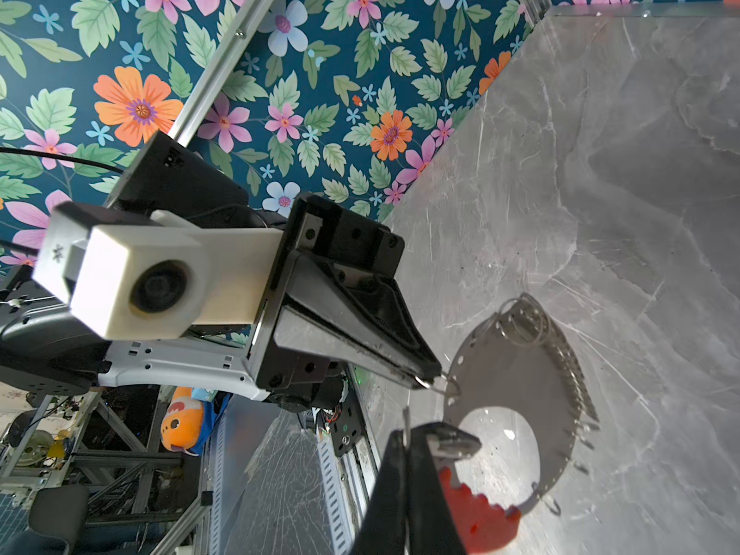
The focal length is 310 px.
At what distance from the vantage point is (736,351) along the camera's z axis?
233 mm

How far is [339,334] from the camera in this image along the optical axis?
0.146 m

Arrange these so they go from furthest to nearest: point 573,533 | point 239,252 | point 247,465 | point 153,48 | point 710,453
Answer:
point 247,465 > point 153,48 > point 573,533 > point 710,453 > point 239,252

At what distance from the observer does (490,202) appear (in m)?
0.494

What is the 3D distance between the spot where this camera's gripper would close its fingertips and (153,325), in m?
0.097

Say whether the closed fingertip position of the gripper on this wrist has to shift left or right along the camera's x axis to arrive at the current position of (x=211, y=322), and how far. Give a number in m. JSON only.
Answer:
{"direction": "left", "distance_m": 0.083}

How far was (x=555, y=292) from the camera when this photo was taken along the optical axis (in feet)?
1.201

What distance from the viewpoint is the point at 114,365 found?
404mm

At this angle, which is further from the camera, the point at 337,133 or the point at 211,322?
the point at 337,133

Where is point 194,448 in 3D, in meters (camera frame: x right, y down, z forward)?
(-0.461, 0.425, 0.907)

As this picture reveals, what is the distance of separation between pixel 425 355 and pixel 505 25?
767 millimetres

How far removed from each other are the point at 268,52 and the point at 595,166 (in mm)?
556

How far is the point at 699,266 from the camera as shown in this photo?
26.9 centimetres

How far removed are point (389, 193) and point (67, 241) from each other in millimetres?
699

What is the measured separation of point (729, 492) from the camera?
0.701 feet

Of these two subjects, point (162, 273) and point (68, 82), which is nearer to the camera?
point (162, 273)

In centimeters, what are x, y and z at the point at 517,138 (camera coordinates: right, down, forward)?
(25.3, -22.2, 50.0)

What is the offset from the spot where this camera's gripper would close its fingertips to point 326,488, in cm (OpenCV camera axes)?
(-7.8, 27.4, 43.6)

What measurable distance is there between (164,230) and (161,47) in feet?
1.879

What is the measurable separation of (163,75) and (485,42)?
61.1 cm

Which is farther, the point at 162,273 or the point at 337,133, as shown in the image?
the point at 337,133

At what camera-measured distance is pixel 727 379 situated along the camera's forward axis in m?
0.232

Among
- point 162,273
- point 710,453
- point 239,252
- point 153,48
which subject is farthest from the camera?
point 153,48

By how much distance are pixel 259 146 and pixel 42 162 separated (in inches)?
12.86

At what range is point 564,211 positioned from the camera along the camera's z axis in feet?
1.289

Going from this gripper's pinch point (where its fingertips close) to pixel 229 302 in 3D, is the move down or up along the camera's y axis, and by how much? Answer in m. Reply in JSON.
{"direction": "up", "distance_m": 0.037}

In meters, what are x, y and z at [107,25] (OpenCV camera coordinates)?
(-0.380, -0.346, 0.494)
